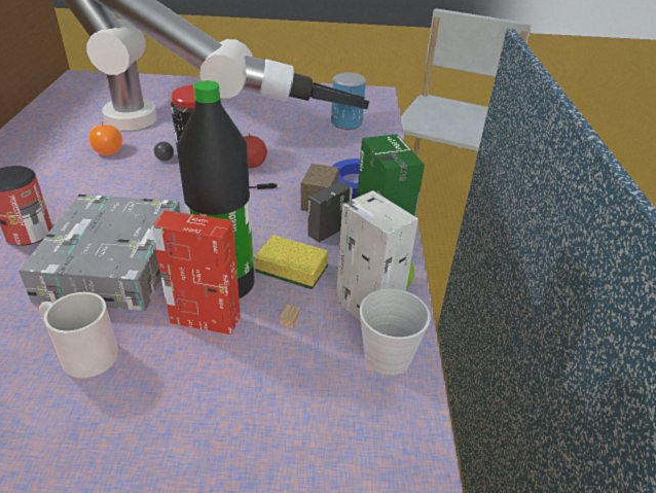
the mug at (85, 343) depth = 0.66m
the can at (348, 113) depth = 1.24m
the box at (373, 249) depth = 0.70m
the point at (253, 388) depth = 0.69m
